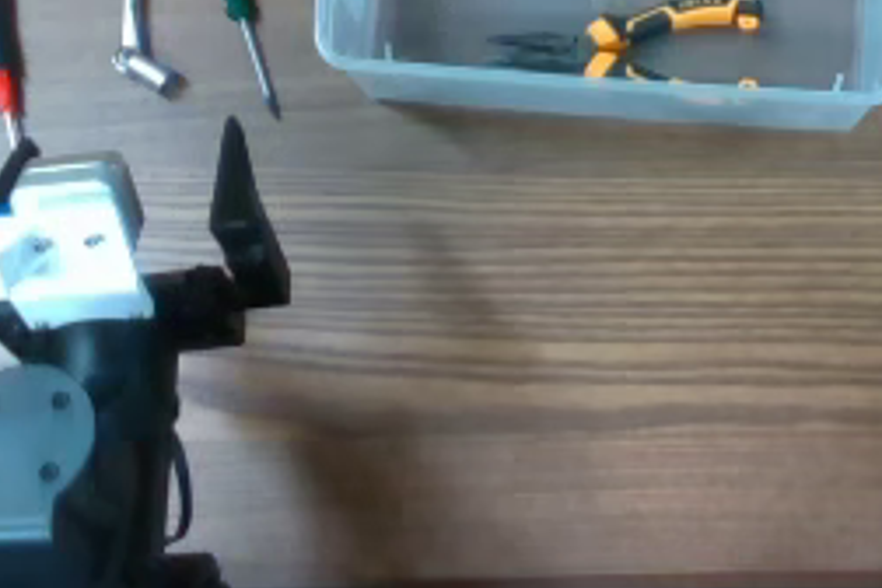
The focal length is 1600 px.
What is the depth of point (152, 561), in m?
0.657
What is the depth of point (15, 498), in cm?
57.1
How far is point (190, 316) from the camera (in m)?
0.704
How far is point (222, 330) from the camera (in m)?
0.720
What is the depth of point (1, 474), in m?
0.576
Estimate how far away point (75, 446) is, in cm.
58.1
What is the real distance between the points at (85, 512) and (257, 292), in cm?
15.6
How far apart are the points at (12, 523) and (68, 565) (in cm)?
2.8
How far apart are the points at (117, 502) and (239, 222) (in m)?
0.132
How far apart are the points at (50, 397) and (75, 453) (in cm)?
2.5
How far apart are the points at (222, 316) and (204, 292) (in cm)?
2.7
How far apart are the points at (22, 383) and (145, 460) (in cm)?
8.5
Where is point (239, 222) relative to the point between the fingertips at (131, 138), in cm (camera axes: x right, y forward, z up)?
6.7, -6.4, -3.4
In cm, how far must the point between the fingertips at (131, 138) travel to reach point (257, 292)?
9.9
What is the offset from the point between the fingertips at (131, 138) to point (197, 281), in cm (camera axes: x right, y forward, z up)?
5.2, -7.6, -5.8
